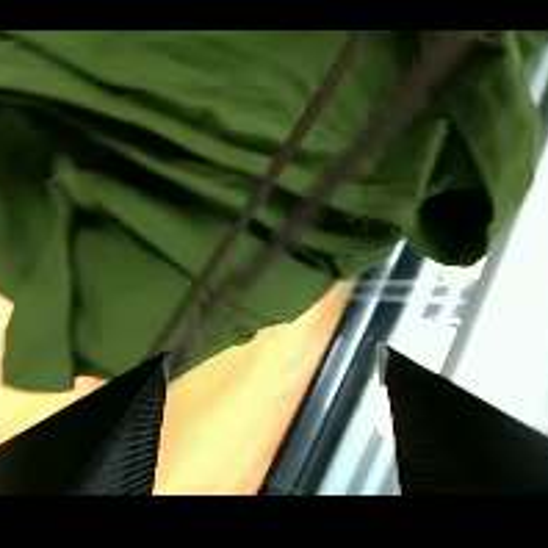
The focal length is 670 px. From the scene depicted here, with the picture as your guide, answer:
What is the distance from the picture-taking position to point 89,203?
0.277m

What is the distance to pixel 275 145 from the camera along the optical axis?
259 millimetres

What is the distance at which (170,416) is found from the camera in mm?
327

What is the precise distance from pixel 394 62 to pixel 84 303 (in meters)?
0.168

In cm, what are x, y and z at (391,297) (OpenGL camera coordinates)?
(6.4, -1.3, -36.6)

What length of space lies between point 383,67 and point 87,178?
0.135m

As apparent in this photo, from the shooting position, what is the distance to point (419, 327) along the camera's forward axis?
0.370m

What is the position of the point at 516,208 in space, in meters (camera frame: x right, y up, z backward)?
(0.101, 0.027, -0.279)

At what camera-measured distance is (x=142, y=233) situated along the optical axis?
0.269 meters

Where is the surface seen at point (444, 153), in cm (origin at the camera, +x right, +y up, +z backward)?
(7.0, 4.9, -27.4)

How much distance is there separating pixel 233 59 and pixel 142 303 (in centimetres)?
10.4

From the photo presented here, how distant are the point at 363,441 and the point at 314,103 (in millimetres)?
186

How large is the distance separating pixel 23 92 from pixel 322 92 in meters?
0.121

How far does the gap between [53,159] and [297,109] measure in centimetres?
10.5

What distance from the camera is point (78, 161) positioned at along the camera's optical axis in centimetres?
27.7

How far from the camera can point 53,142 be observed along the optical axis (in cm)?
27.9

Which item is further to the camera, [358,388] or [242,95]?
[358,388]

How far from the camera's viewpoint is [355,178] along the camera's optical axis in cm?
27.0

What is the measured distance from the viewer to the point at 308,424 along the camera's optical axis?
13.76 inches

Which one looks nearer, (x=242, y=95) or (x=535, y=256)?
(x=242, y=95)

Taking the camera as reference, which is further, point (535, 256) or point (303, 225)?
point (535, 256)
